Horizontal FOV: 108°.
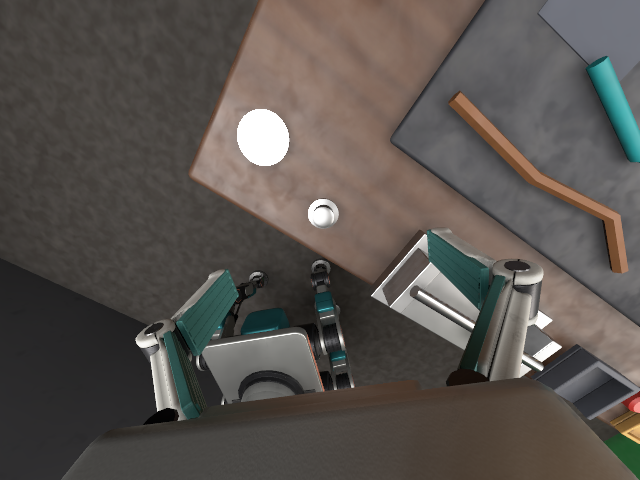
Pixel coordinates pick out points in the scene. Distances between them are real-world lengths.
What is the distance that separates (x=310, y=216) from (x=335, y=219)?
0.04 meters

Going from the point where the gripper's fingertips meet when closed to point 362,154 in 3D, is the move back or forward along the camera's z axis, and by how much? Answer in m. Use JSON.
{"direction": "forward", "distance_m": 0.124}

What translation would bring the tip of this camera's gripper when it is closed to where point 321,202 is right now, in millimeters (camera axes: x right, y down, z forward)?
(-3, -68, 141)

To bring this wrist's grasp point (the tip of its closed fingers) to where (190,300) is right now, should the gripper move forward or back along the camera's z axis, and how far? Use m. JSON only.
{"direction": "back", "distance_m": 0.033}

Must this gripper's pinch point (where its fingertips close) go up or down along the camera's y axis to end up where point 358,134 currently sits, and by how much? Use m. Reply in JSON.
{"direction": "up", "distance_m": 0.148}

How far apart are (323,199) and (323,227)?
3.8 centimetres

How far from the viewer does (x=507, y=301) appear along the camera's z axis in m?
0.09

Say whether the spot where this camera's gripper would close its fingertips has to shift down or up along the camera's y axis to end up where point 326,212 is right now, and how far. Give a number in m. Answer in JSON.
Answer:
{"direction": "up", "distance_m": 0.053}

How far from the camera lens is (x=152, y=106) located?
921mm

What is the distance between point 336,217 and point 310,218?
0.04 m

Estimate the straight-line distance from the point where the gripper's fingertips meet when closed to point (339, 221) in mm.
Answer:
164

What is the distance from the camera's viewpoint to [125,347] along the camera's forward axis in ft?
3.87

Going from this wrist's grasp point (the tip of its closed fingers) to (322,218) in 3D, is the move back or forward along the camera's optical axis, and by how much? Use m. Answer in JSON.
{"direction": "forward", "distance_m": 0.131}

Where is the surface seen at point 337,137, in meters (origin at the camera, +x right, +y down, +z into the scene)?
(0.022, -0.127, 0.288)

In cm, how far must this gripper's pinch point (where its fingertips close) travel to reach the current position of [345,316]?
118.2

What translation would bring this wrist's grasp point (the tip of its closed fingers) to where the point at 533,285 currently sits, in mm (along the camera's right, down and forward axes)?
(81, 1, -77)

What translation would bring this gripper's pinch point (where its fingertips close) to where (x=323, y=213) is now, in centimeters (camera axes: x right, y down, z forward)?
(0.0, -5.2, 12.8)

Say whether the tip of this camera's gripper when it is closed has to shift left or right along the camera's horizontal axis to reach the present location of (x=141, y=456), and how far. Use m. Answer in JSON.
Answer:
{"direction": "left", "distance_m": 0.040}

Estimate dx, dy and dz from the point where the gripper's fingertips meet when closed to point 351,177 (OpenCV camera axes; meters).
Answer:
(0.037, -0.100, 0.134)

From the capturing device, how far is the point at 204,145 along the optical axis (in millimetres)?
296
